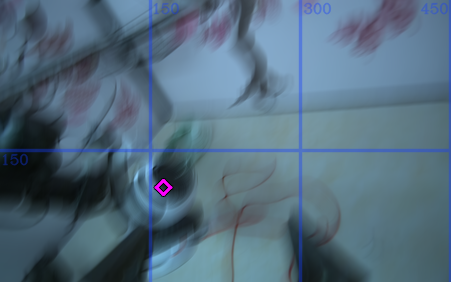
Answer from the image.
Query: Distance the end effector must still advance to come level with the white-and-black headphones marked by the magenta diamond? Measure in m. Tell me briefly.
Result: About 0.102 m along the axis.
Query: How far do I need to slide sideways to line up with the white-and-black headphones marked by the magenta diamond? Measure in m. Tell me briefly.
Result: From here, 0.074 m left.
